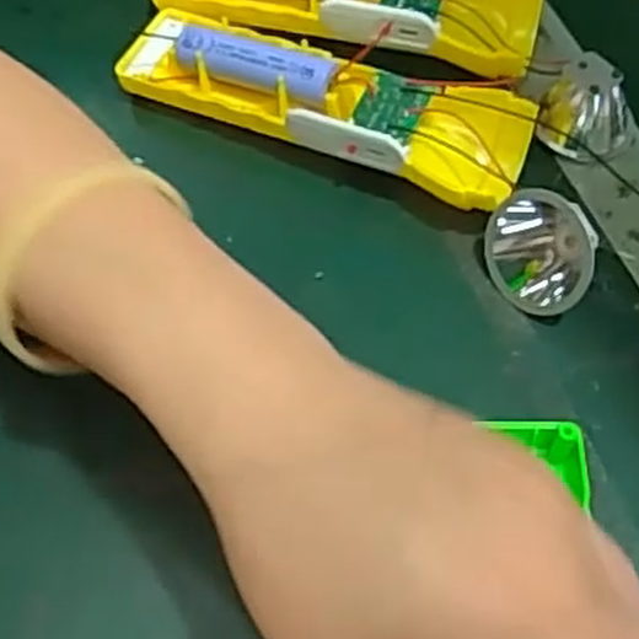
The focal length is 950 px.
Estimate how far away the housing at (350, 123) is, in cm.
37.4
